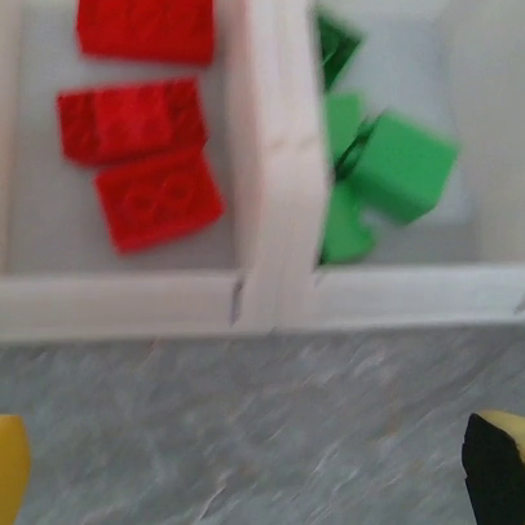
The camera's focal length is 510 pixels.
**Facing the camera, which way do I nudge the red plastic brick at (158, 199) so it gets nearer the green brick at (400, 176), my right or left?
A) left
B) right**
A

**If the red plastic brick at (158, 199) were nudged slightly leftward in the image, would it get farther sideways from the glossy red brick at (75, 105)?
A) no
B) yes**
A

